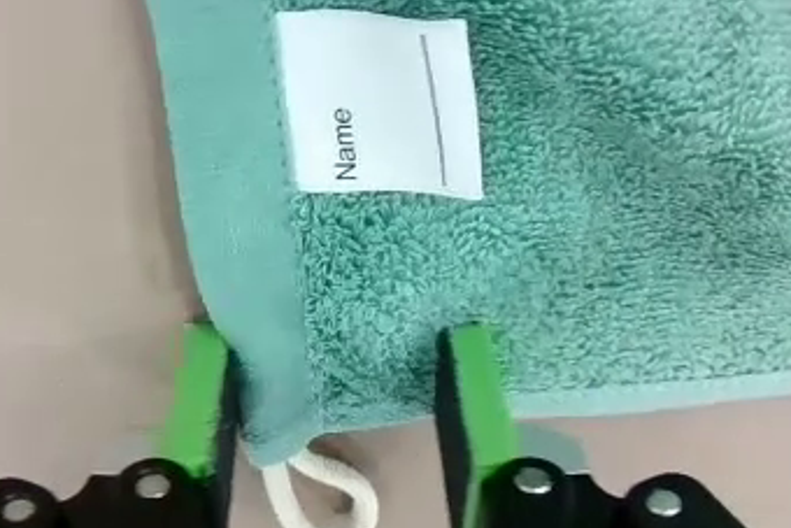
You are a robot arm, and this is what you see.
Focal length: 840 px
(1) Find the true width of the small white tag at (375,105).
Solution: 2.9 centimetres.
